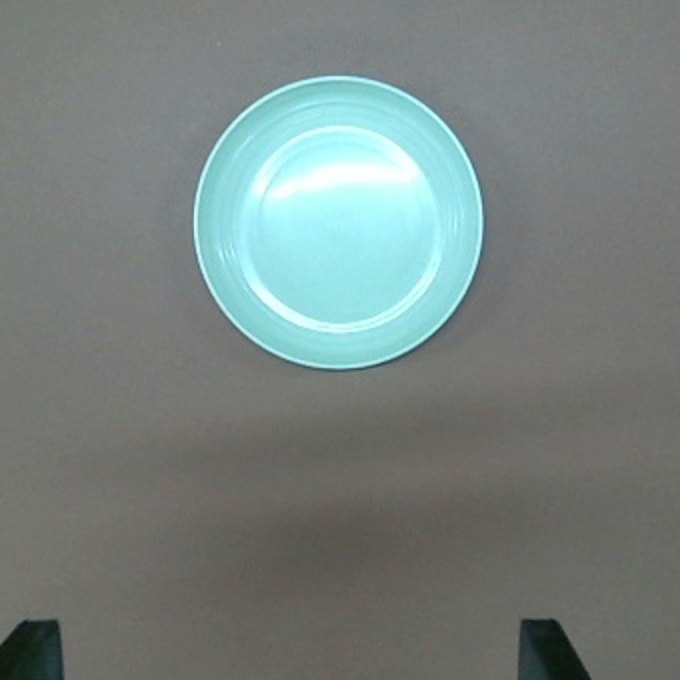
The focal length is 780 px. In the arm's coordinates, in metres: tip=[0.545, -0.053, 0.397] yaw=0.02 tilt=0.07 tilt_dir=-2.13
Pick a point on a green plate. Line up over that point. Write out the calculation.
Green plate: pixel (339, 223)
Spot straight below the gripper: (349, 353)
Error right in the picture ≈ -0.006 m
Error up in the picture ≈ 0.091 m
Picture right, in the arm's axes = (cos(yaw), sin(yaw)) = (cos(0.02), sin(0.02)) = (1.000, 0.020)
Picture up, in the arm's axes = (-sin(yaw), cos(yaw)) = (-0.020, 1.000)
Move = error right · picture right + error up · picture up = -0.006 · (1.000, 0.020) + 0.091 · (-0.020, 1.000) = (-0.008, 0.091) m
Target = tip + move = (0.545, -0.053) + (-0.008, 0.091) = (0.537, 0.038) m
Distance to move = √((-0.008)² + 0.091²) = 0.091 m
Lined up already (within 0.02 m)? 0.091 ≥ 0.02, so no
